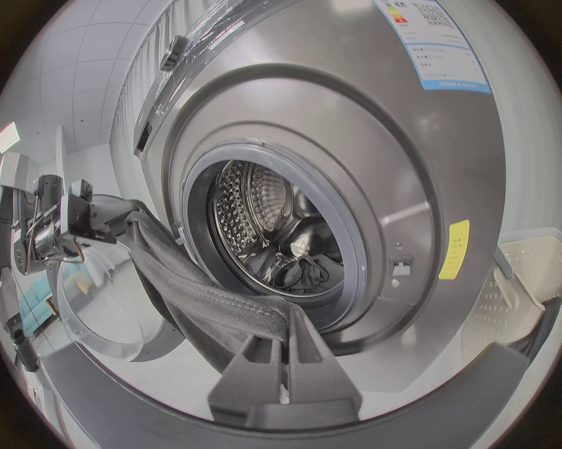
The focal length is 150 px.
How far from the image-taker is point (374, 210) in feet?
0.373

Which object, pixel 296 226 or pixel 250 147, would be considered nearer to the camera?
pixel 250 147

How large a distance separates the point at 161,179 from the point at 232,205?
0.883 ft

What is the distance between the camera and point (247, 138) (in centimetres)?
13.9

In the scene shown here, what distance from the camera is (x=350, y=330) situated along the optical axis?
178 millimetres

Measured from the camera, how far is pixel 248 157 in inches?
5.66

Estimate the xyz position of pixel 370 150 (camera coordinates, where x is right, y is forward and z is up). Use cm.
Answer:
(6.6, 9.6, 5.5)

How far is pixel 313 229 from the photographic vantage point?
523mm

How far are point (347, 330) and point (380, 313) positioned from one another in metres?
0.064

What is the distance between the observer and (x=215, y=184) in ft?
0.876

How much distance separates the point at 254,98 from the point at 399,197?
0.155 metres

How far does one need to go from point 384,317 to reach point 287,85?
0.861 ft

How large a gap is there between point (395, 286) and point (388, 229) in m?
0.065

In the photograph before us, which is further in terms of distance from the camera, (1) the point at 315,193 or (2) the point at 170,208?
(2) the point at 170,208

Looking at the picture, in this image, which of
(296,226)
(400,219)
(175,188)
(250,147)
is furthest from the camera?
(296,226)

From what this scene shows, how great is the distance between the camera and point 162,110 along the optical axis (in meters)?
0.169

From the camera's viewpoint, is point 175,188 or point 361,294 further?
point 175,188

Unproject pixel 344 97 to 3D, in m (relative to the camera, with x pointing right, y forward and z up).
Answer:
(0.046, 0.085, 0.093)

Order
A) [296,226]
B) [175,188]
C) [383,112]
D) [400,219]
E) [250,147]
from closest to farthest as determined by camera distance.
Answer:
[383,112] < [400,219] < [250,147] < [175,188] < [296,226]

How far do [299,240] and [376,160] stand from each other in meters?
0.467

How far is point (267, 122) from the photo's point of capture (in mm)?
126

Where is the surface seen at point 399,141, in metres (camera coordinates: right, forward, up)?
(0.082, 0.081, 0.058)

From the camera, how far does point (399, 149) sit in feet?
0.275
